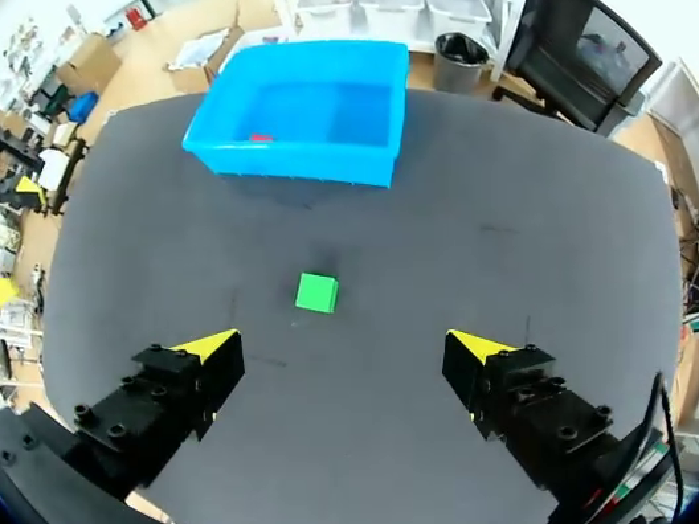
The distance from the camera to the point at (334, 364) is 10 inches.
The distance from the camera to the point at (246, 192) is 12 inches.
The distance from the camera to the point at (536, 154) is 10 inches.
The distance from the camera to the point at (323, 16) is 37 inches.
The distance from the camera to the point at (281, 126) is 12 inches.
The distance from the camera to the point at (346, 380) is 10 inches.
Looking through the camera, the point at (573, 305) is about 9 inches away.
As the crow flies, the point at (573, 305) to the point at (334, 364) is 10 inches.
